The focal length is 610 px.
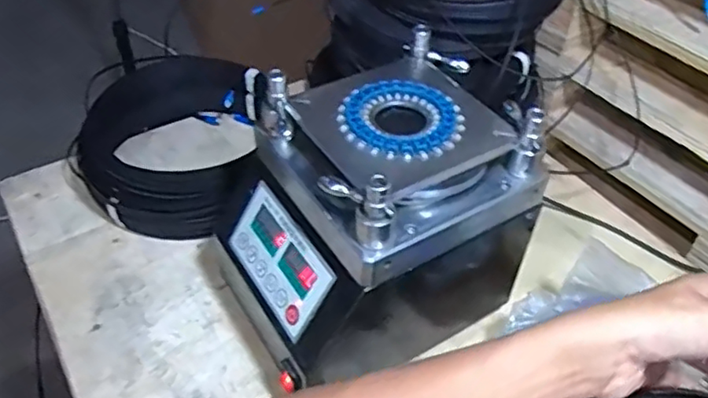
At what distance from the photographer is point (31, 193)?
899mm

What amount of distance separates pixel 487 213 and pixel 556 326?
0.787 feet

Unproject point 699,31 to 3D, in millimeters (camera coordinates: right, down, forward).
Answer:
(485, -236, 860)

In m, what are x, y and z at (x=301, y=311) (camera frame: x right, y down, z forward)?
(-0.050, 0.108, 0.588)

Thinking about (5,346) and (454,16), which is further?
(5,346)

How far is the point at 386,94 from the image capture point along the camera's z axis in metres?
0.611

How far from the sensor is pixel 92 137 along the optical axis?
0.930m

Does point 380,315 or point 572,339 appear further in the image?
point 380,315

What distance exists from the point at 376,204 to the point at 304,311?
0.154 metres

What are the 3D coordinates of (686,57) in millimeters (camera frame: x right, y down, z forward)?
(462, -197, 851)

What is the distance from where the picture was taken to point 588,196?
949 mm

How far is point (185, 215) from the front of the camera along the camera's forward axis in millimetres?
811

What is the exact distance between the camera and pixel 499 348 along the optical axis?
0.351 meters

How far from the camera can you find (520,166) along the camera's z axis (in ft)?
1.928

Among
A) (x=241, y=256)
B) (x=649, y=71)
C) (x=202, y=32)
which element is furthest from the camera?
(x=202, y=32)

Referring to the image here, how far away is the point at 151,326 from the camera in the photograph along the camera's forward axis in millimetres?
737

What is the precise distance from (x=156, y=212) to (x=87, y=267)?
4.33 inches

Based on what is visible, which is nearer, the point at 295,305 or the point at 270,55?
the point at 295,305

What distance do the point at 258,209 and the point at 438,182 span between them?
0.212 meters

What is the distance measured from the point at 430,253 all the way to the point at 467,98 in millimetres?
174

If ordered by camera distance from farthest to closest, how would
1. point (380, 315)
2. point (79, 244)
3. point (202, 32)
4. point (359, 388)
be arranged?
point (202, 32), point (79, 244), point (380, 315), point (359, 388)

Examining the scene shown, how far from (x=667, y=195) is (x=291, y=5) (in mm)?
929

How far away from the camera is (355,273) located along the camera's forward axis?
535 mm
